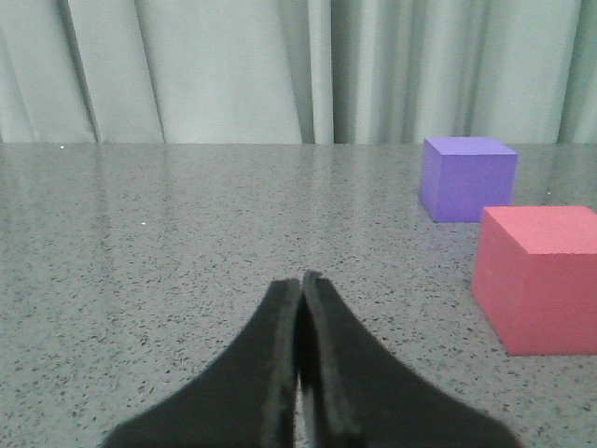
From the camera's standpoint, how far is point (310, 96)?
2.104ft

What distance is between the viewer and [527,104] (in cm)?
61.4

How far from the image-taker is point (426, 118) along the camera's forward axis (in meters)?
0.634

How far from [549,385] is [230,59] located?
20.60 inches

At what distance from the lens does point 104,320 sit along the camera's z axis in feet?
0.883

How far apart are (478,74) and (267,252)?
445mm

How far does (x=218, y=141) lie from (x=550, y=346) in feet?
1.670

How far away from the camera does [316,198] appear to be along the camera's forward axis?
0.450 metres

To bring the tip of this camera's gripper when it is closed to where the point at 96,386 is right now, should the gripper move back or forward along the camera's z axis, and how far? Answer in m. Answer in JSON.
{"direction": "forward", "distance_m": 0.105}

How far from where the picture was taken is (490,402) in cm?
20.9

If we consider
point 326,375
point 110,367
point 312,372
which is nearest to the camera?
point 326,375

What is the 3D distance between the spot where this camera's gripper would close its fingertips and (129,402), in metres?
0.135

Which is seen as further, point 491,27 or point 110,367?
point 491,27

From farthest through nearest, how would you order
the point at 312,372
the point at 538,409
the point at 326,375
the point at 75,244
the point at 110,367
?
the point at 75,244
the point at 110,367
the point at 538,409
the point at 312,372
the point at 326,375

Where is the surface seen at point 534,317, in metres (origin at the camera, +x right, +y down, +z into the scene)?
(0.117, 0.056, 0.231)

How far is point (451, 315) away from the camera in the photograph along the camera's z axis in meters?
0.270

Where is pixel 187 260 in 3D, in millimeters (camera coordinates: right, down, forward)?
(-81, 41, 335)

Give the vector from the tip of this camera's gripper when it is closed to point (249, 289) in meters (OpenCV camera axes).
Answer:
(-0.032, 0.022, 0.181)

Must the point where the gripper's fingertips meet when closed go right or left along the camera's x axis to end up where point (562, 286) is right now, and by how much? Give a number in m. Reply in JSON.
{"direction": "right", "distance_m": 0.127}

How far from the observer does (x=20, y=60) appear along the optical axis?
599 mm

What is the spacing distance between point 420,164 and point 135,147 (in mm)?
374

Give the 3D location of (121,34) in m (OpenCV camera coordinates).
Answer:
(-0.226, -0.218, 0.592)

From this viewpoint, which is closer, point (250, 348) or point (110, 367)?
point (250, 348)

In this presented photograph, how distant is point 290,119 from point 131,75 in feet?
0.717

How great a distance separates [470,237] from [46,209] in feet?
1.230

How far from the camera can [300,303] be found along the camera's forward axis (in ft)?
0.331

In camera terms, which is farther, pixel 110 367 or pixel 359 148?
pixel 359 148
